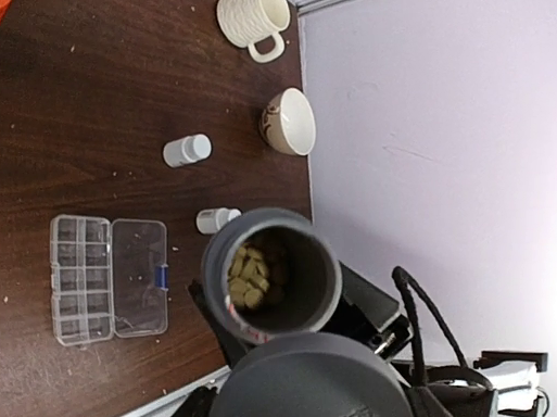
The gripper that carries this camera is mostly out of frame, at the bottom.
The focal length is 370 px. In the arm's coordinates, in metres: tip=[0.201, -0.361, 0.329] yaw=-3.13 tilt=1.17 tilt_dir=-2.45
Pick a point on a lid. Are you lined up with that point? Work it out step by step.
Lid: at (109, 267)
Where the gripper would land if lowered straight down: (1, 309)
Error right in the picture ≈ 0.120 m
Error up in the picture ≈ 0.052 m
Picture right, in the arm's axes = (cos(yaw), sin(yaw)) = (cos(-3.13), sin(-3.13)) = (-1.000, -0.012)
Picture up, in the arm's axes = (-sin(yaw), cos(yaw)) = (0.012, -1.000)
Move = error right * picture right + error up * picture up = 0.120 * (-1.000, -0.012) + 0.052 * (0.012, -1.000) = (-0.119, -0.053) m
New position = tip + move = (0.201, -0.361) + (-0.119, -0.053) = (0.082, -0.414) m
Length of the move = sqrt((-0.119)^2 + (-0.053)^2) = 0.130 m
Lined up (within 0.02 m)? 0.130 >= 0.02, so no
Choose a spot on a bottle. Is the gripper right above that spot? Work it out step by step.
Bottle: at (205, 218)
Where the gripper would land if lowered straight down: (1, 309)
Error right in the picture ≈ 0.247 m
Error up in the picture ≈ 0.126 m
Picture right, in the arm's axes = (cos(yaw), sin(yaw)) = (cos(-3.13), sin(-3.13)) = (-1.000, -0.012)
Picture up, in the arm's axes = (-sin(yaw), cos(yaw)) = (0.012, -1.000)
Move = error right * picture right + error up * picture up = 0.247 * (-1.000, -0.012) + 0.126 * (0.012, -1.000) = (-0.245, -0.129) m
New position = tip + move = (0.201, -0.361) + (-0.245, -0.129) = (-0.044, -0.490) m
Length of the move = sqrt((-0.245)^2 + (-0.129)^2) = 0.277 m
Lined up (within 0.02 m)? 0.277 >= 0.02, so no
